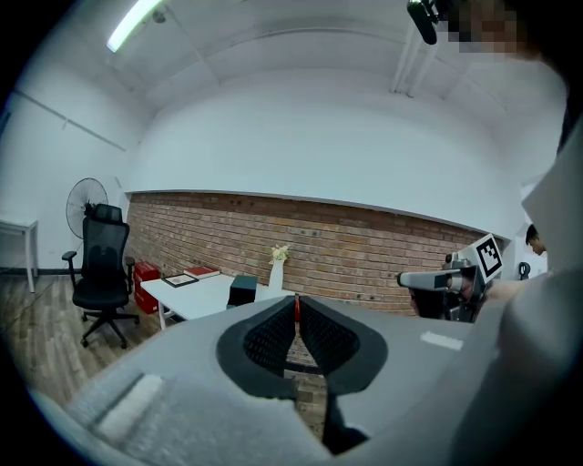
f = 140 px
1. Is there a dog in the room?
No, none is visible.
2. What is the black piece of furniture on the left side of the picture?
An office chair
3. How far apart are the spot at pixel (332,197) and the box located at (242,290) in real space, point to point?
80 cm
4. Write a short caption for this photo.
A fisheye view past a black gripper shows a room with a brick-patterned lower wall and a white table.
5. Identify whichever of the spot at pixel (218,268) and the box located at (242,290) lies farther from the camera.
the spot at pixel (218,268)
